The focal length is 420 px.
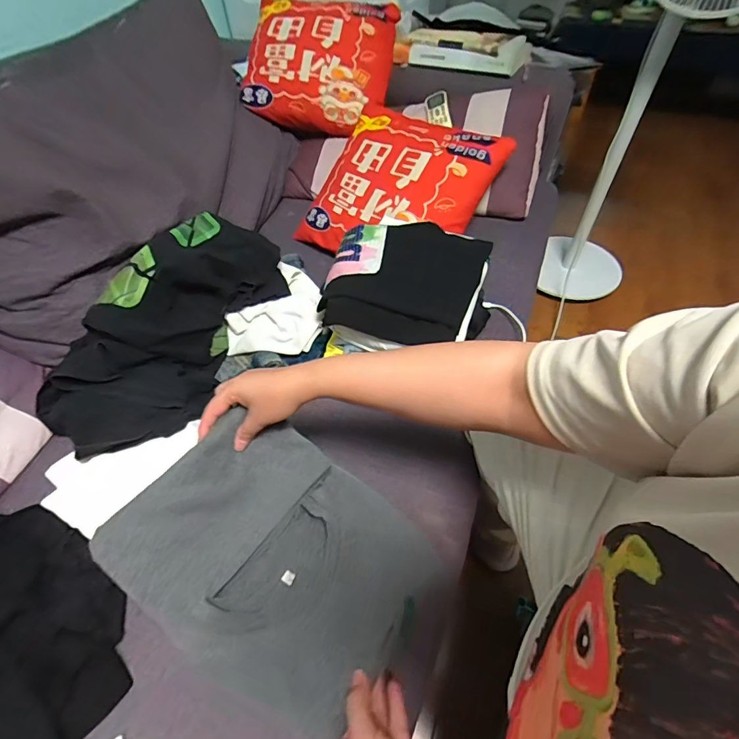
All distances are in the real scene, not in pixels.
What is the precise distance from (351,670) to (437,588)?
0.453 ft

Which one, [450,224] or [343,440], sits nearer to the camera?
[343,440]

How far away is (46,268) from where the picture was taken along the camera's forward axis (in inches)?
25.98

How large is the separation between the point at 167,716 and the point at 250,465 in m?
0.276

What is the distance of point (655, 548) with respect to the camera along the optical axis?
0.253m

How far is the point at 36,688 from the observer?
459 mm

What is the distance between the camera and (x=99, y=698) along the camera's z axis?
45.7 centimetres

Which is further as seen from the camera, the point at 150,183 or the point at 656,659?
the point at 150,183

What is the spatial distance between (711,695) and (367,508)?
0.368 meters

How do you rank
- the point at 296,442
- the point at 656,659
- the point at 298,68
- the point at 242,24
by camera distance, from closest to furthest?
the point at 656,659 → the point at 296,442 → the point at 298,68 → the point at 242,24

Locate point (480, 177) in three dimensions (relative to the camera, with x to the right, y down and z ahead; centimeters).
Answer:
(21.5, -37.0, 80.6)

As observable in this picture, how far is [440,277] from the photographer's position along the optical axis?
27.50 inches

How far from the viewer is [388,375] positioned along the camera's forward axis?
1.452 feet

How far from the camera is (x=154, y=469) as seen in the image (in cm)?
61.8

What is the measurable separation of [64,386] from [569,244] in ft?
4.930

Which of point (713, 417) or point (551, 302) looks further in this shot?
point (551, 302)

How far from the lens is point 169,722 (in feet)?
1.486

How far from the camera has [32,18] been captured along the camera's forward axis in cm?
136.7

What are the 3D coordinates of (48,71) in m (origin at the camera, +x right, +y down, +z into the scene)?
(-0.556, -0.516, 0.727)

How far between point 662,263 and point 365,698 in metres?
1.608

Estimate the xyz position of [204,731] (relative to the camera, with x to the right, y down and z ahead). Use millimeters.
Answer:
(-176, 386, 446)

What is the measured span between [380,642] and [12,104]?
967 millimetres

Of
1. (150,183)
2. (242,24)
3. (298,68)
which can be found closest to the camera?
(150,183)
